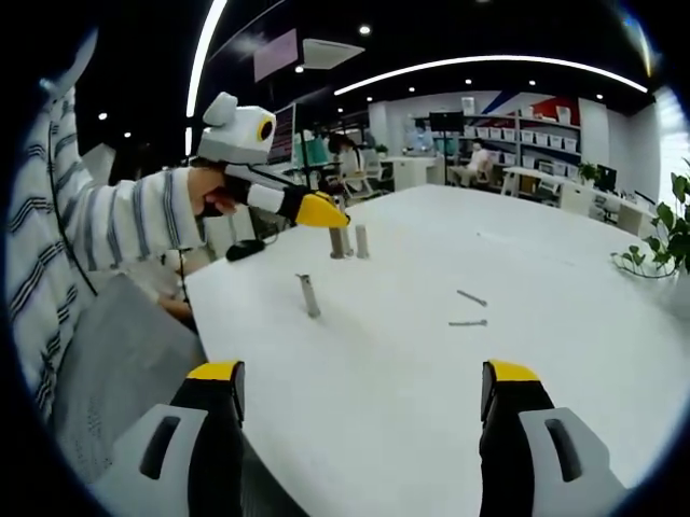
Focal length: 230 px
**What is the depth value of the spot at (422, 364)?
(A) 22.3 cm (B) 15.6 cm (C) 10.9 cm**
A

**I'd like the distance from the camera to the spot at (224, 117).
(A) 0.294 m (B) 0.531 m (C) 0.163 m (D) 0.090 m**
C

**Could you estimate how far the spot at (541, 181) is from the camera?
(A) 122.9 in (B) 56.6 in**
A

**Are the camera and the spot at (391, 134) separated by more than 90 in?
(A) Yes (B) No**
A

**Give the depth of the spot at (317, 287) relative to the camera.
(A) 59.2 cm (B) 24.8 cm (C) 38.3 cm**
C

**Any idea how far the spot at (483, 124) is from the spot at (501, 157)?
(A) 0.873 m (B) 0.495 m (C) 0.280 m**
A

